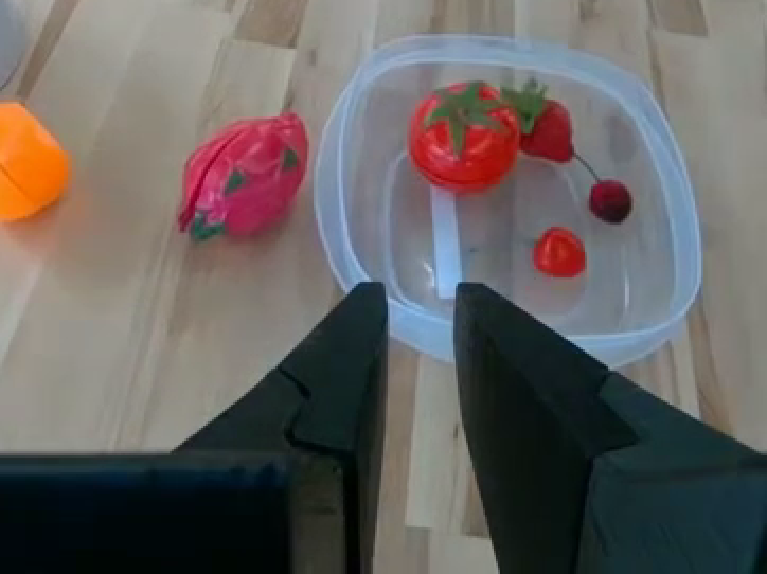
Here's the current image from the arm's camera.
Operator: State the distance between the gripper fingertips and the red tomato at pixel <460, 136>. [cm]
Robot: 23.2cm.
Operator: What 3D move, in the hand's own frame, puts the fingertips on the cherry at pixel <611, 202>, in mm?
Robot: 114mm to the right, then 66mm down, then 238mm forward.
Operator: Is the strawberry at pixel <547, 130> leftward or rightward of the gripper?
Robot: Right.
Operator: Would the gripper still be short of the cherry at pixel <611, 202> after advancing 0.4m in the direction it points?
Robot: No.
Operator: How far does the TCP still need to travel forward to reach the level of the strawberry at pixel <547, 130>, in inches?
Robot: 9.8in.
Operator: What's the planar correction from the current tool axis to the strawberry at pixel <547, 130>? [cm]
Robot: 8.0cm to the right, then 3.1cm down.
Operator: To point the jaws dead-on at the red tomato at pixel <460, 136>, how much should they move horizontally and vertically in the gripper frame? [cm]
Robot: 3.3cm to the right, then 2.9cm down.
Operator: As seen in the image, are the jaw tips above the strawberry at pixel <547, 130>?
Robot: No.
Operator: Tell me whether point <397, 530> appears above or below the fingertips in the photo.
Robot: Below.
